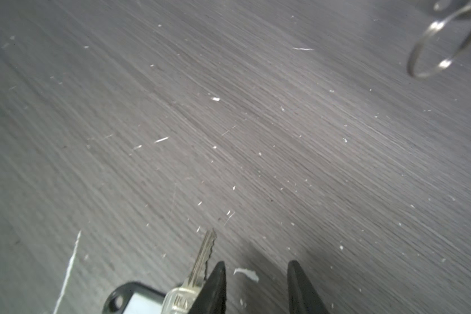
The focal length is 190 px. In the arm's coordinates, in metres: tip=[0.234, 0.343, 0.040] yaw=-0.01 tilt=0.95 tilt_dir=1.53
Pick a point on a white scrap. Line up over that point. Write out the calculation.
White scrap: pixel (245, 273)
Where the gripper would land: (260, 270)
Gap right in the image ~ -0.009 m
Gap up in the image ~ -0.002 m
Image right, in the arm's axes = (cos(yaw), sin(yaw)) = (cos(-0.01), sin(-0.01)) = (1.000, -0.010)
Image up, in the arm's axes = (-sin(yaw), cos(yaw)) = (0.010, 1.000)
Move = gap right * image right + gap up * image up = -0.009 * (1.000, -0.010) + (-0.002) * (0.010, 1.000) = (-0.009, -0.002) m
New position = tip + move = (0.234, 0.343) + (-0.009, -0.002) = (0.225, 0.341) m
Length of the move = sqrt((-0.009)**2 + (-0.002)**2) = 0.009 m
Lined up before the move (within 0.02 m)? 0.009 < 0.02, so yes
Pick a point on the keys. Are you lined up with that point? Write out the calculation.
Keys: pixel (199, 263)
Where the gripper would land: (260, 270)
Gap right in the image ~ -0.037 m
Gap up in the image ~ 0.004 m
Image right, in the arm's axes = (cos(yaw), sin(yaw)) = (cos(-0.01), sin(-0.01)) = (1.000, -0.010)
Image up, in the arm's axes = (-sin(yaw), cos(yaw)) = (0.010, 1.000)
Move = gap right * image right + gap up * image up = -0.037 * (1.000, -0.010) + 0.004 * (0.010, 1.000) = (-0.037, 0.004) m
New position = tip + move = (0.234, 0.343) + (-0.037, 0.004) = (0.197, 0.347) m
Length of the move = sqrt((-0.037)**2 + 0.004**2) = 0.037 m
Lined up (within 0.02 m)? 0.037 >= 0.02, so no
